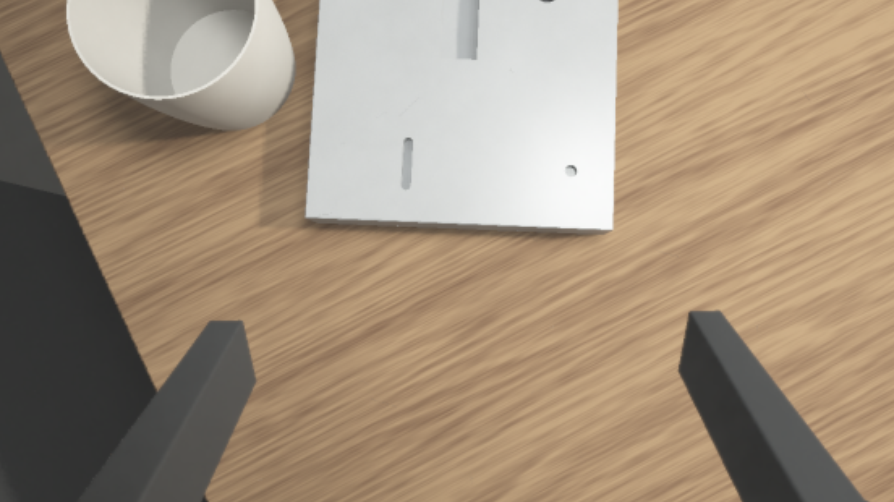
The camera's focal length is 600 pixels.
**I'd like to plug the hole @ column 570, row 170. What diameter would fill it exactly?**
0.3 inches

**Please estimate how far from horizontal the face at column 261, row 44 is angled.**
89°

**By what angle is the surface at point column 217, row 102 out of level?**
88°

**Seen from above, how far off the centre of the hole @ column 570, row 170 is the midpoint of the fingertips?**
3.9 inches

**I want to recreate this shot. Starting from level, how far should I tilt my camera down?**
84°

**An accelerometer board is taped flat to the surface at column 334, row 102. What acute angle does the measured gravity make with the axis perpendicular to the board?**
0°

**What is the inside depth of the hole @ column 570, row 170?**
0.3 inches

